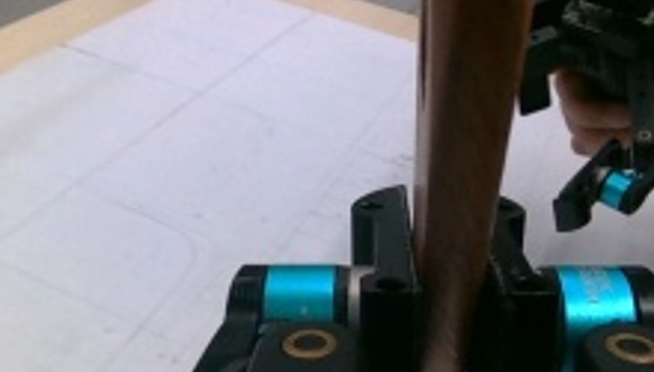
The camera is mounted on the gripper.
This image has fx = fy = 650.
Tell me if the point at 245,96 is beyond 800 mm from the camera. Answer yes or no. no
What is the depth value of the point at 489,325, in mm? 82 mm
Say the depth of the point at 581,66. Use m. 0.320 m
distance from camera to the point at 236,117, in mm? 475 mm
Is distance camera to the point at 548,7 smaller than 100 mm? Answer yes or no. no
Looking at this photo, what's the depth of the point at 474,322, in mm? 86 mm
